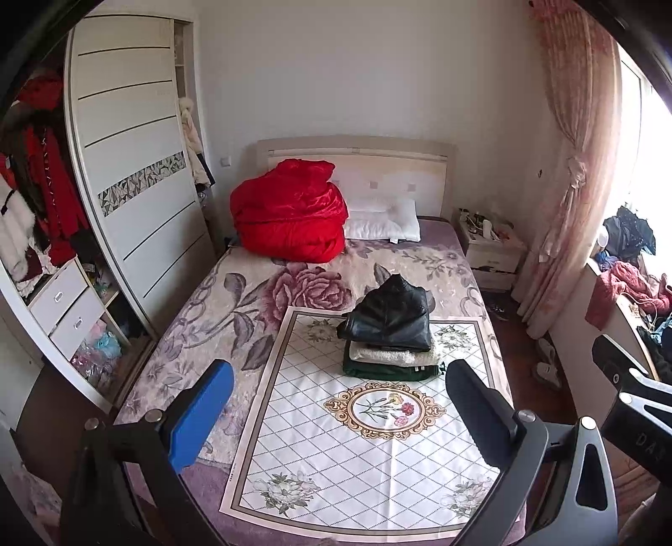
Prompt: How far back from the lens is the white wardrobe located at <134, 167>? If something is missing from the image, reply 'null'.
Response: About 108 cm

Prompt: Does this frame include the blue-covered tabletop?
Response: No

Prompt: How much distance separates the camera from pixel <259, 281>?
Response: About 128 cm

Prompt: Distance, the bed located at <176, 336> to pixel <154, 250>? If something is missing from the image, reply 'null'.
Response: About 79 cm

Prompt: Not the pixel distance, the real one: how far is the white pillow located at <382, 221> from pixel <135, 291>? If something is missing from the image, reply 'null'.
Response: About 164 cm

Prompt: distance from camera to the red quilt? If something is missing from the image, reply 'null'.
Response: About 126 cm

